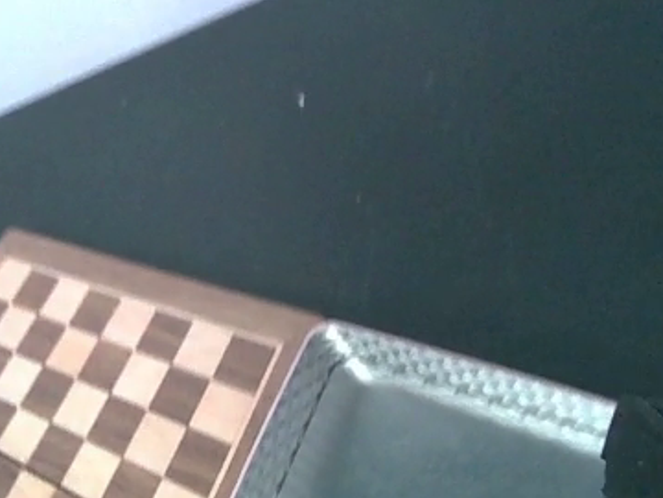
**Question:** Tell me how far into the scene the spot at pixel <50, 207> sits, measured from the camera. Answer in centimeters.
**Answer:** Approx. 57.4 cm.

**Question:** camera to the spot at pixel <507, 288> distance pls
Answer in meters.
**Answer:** Approx. 0.418 m.

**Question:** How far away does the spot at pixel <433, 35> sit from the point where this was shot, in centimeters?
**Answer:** Approx. 54.2 cm.

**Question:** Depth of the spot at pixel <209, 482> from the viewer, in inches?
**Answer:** Approx. 15.1 in.

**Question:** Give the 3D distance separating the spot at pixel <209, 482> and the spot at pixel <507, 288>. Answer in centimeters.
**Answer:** Approx. 19.3 cm.

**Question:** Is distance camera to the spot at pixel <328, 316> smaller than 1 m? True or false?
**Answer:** True.

